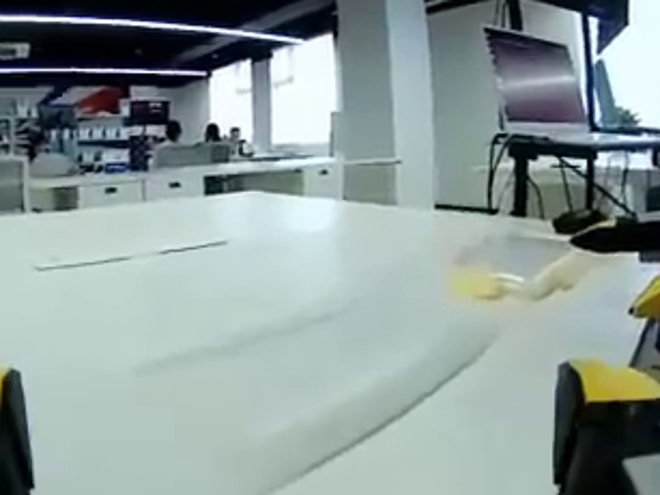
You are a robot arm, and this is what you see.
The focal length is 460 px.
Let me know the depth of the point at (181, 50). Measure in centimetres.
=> Looks like 530.2 centimetres.
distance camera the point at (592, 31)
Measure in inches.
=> Close to 60.1 inches.
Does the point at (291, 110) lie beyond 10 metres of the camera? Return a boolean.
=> false
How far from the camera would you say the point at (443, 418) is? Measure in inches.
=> The depth is 9.3 inches.
